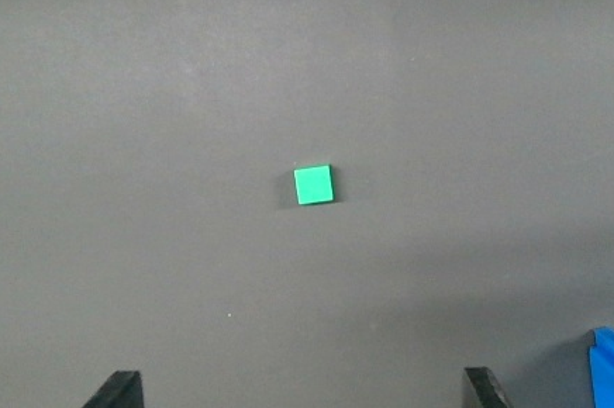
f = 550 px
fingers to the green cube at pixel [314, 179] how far That's about 16.2 inches.
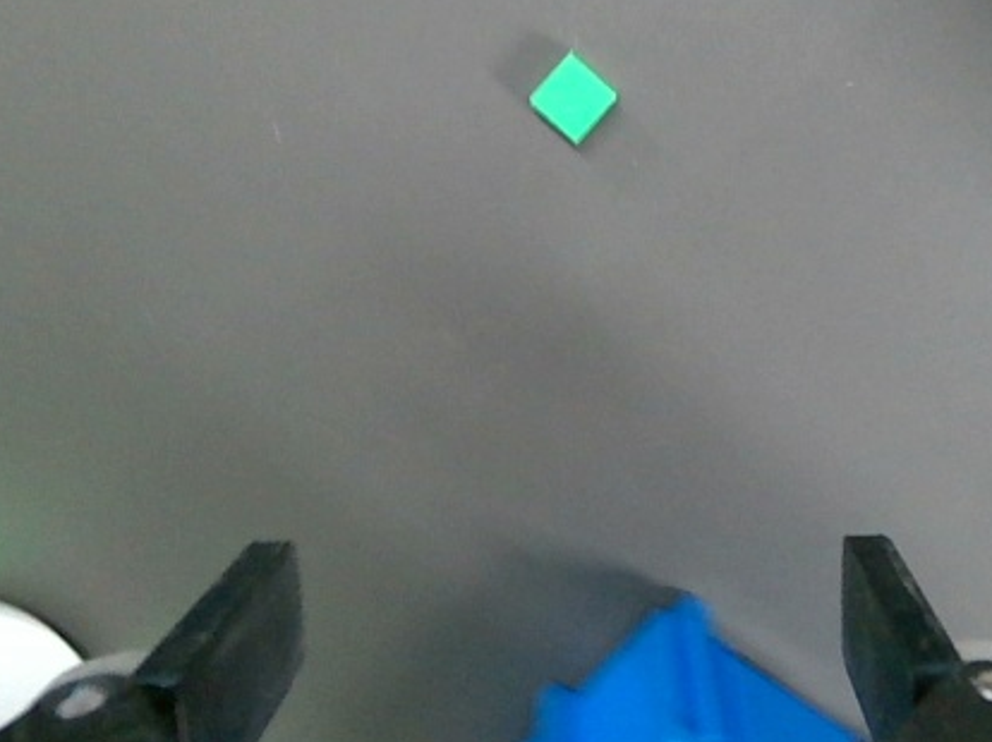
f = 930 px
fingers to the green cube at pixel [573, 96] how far That's about 15.9 inches.
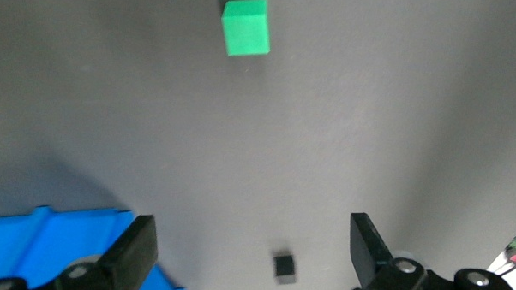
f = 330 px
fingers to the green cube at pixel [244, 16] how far That's about 6.8 inches.
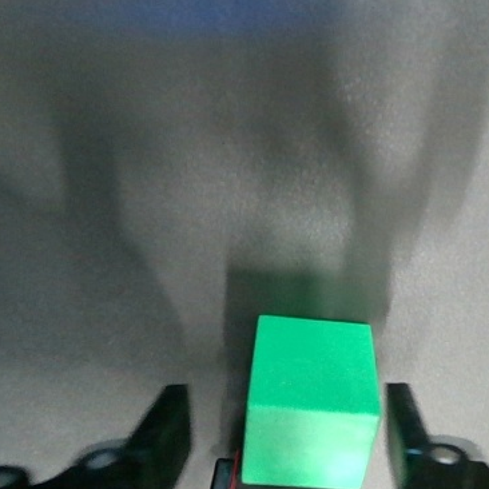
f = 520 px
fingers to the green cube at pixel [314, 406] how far That's about 1.6 inches.
